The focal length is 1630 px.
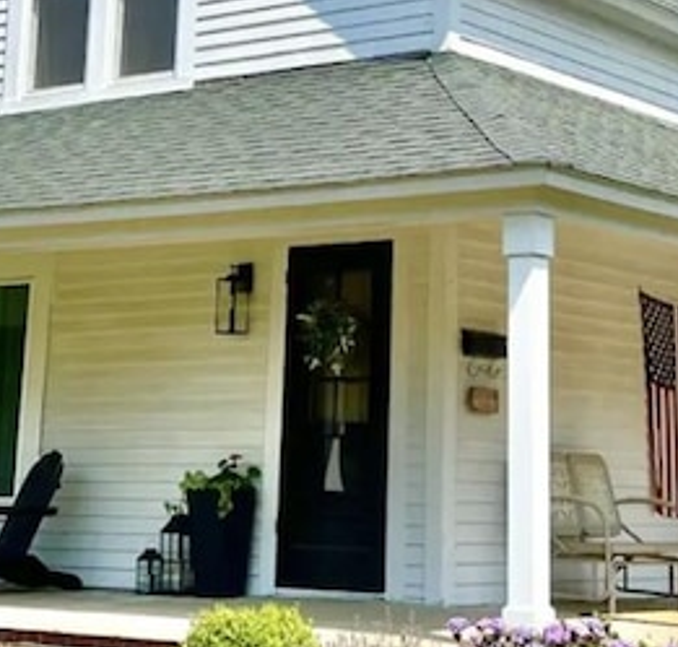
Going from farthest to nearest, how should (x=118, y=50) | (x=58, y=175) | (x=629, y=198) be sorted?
(x=118, y=50), (x=58, y=175), (x=629, y=198)

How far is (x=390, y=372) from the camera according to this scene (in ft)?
35.9

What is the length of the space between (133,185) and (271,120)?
1124mm

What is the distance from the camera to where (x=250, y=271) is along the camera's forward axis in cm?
1166

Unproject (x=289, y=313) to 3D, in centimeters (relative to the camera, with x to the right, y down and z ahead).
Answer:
(-34, -8, 1148)

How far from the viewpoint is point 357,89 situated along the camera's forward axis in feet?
35.2

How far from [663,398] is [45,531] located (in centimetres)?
468

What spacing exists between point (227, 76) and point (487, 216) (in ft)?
12.3

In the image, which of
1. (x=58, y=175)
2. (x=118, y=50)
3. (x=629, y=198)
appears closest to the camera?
(x=629, y=198)

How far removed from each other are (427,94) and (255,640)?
3808 mm

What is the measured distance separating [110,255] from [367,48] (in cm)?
265

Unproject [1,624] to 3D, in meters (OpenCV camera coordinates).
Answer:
(-1.97, 1.75, 9.85)

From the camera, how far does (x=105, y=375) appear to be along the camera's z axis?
1231 cm

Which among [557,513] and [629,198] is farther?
[557,513]

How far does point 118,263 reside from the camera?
12.4 metres

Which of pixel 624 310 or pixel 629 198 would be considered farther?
pixel 624 310

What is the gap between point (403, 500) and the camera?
1086cm

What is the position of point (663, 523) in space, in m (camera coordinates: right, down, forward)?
(2.48, 1.52, 12.53)

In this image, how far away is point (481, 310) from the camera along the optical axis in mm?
10972

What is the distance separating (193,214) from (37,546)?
382 cm

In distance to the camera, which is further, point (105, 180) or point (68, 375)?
point (68, 375)

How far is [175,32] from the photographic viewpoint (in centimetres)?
1244

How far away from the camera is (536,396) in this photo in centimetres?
850
